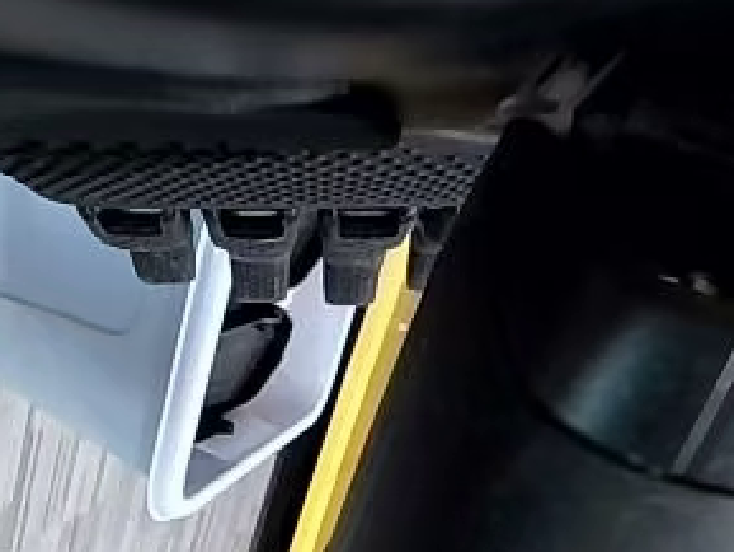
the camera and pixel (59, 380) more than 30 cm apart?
Yes
